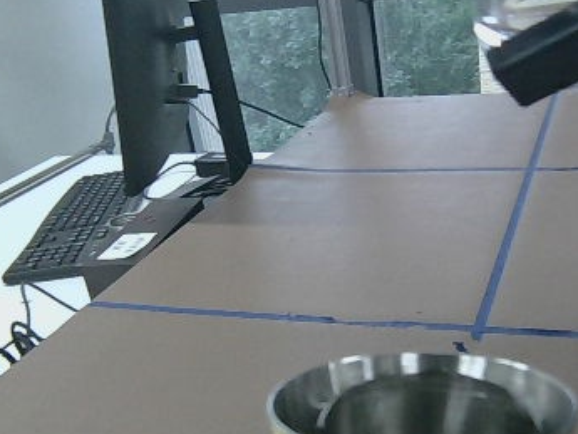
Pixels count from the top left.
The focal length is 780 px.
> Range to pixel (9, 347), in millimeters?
Approximately 852 millimeters.
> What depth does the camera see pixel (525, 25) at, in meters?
Roughly 0.185 meters.
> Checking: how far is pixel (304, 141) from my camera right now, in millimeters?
1255 millimeters.
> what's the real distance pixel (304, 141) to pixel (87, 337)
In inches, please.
About 23.8 inches, straight-line.
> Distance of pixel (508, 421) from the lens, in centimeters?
Pixel (508, 421) sits about 14.5 centimeters away.
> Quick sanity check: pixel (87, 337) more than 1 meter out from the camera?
no
